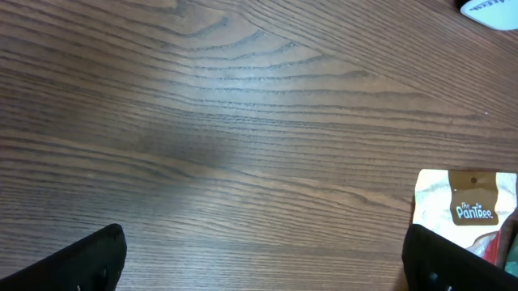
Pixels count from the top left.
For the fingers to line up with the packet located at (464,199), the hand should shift twenty-five centimetres to the right.
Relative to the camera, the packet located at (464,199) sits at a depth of thirty-two centimetres.
